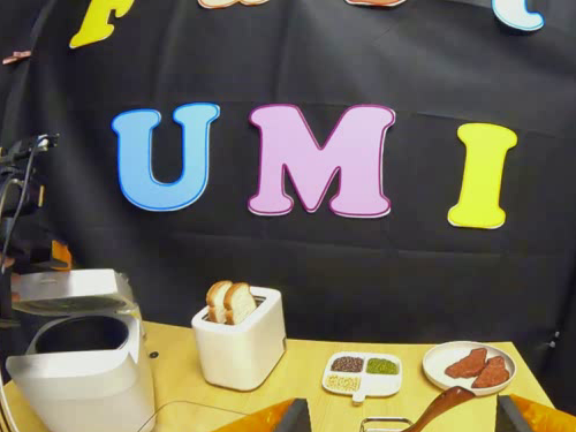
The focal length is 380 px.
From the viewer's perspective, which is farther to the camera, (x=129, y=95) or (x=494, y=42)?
(x=129, y=95)

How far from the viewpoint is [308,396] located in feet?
2.03

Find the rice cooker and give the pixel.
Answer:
(82, 386)

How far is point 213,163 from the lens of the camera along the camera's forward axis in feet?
3.09

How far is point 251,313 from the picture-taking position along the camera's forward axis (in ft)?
2.28

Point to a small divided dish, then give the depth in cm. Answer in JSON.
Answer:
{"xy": [362, 373], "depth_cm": 66.6}

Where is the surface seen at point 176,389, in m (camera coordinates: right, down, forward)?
(-0.254, 0.383, 0.655)

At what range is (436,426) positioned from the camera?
18.72 inches

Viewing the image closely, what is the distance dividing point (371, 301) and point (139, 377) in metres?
0.62

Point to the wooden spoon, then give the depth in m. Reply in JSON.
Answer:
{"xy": [422, 423], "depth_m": 0.363}

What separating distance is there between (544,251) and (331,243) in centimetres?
57.6

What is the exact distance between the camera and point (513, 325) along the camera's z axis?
0.84m

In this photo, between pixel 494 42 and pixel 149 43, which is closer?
pixel 494 42

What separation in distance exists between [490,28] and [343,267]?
0.82 m

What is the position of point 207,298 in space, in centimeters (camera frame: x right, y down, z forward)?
(-16.0, 17.3, 68.4)

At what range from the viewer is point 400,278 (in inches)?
35.12

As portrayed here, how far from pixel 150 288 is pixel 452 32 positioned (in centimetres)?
114.0

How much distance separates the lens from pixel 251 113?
90.3 centimetres

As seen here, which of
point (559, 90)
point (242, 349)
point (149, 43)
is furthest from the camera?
point (149, 43)

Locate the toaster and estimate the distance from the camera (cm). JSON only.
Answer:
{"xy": [240, 340], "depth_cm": 63.2}

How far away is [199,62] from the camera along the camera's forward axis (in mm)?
900
